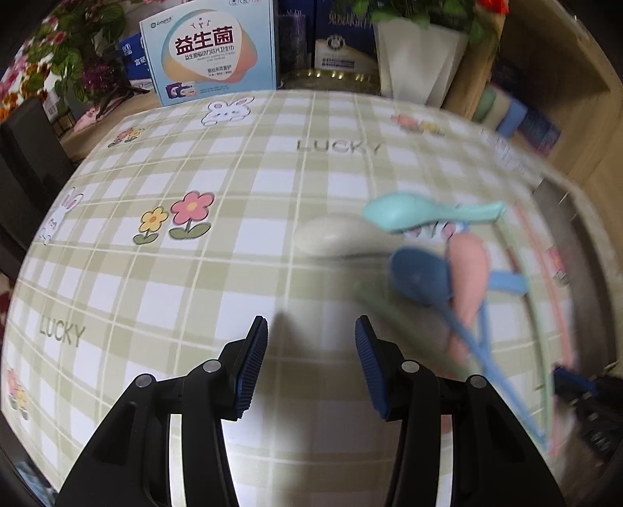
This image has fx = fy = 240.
**Of the spot at pixel column 431, row 365 and the spot at pixel column 506, row 254, which is a longer way from the camera?**
the spot at pixel column 506, row 254

**distance from camera to the spot at pixel column 305, row 410?**
approx. 0.116 metres

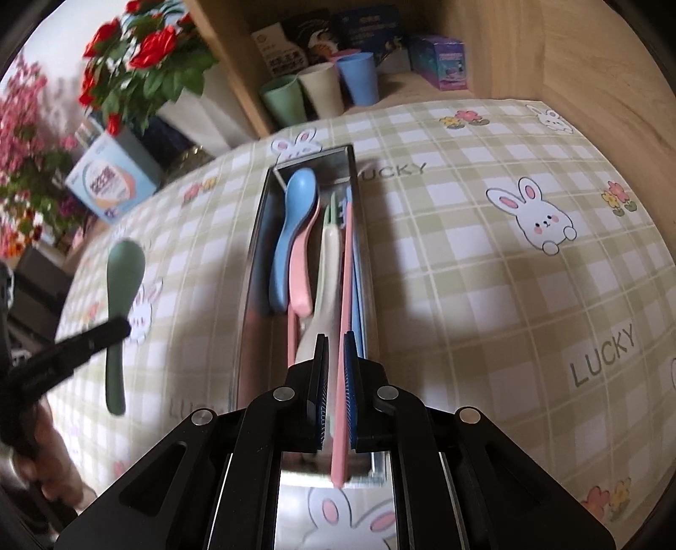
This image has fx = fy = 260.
**Of the spot at pixel column 421, row 159 and the spot at pixel column 235, row 387, which is a longer way from the camera?**
the spot at pixel column 421, row 159

**distance from camera to the spot at pixel column 375, row 113?**
approx. 0.353 metres

